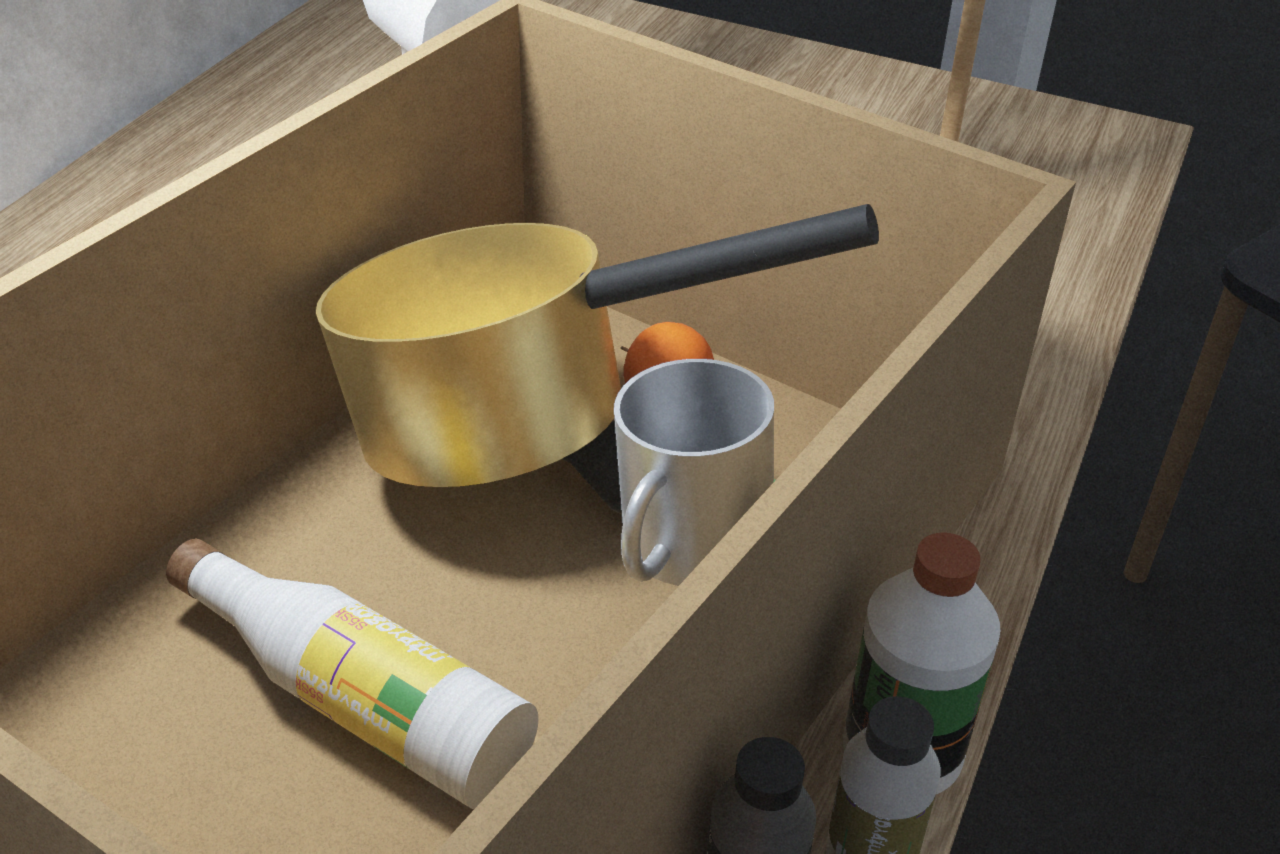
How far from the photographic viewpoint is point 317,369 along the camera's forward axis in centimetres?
95.1

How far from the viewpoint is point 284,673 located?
77.4 centimetres

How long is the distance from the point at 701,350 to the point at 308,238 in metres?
0.26

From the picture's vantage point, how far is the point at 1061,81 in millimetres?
2761

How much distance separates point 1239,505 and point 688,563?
134.5 centimetres

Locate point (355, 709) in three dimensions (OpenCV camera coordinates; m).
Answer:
(-0.146, 0.145, 0.751)

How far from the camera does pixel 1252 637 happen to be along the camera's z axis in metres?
1.73

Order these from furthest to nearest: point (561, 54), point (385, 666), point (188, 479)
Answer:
point (561, 54)
point (188, 479)
point (385, 666)

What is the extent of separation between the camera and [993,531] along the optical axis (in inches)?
36.40

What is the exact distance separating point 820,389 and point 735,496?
26.5 centimetres

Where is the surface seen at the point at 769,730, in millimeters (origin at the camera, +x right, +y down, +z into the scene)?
(65, 153, 739)

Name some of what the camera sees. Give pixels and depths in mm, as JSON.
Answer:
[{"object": "mug", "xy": [689, 481], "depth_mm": 749}]

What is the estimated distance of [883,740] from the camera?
0.67 m

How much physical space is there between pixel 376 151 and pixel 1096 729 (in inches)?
43.27

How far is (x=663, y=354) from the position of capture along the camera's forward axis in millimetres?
955

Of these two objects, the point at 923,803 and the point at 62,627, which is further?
the point at 62,627

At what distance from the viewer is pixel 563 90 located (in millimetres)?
995

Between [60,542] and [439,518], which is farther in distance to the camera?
[439,518]
